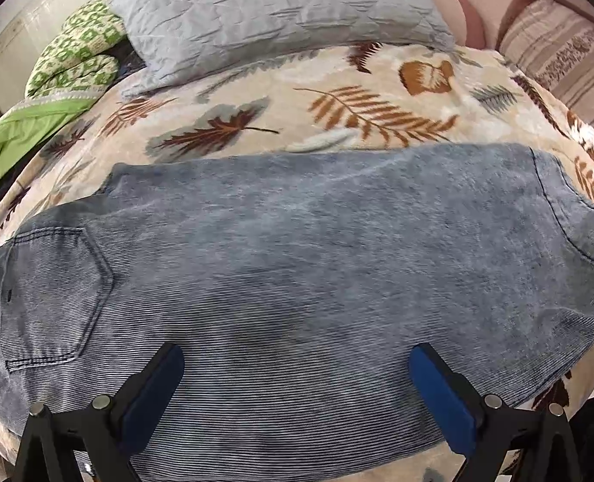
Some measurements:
Operator: Find the pants and give the pixel.
Robot: (296,283)
Operator: From this vantage point, how far off is the point at (356,430)? (Unit: inches)
Robot: Approx. 3.7 inches
Operator: How much farther than the point at (217,319) is the leaf-patterned blanket located at (361,101) from the camera? (Unit: inches)
Robot: Approx. 5.6 inches
Operator: How far away does the point at (319,303) sit from the point where this was shot? (Unit: inches)
Robot: Approx. 5.1 inches
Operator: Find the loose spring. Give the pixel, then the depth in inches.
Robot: I can't tell, because I don't see any loose spring.
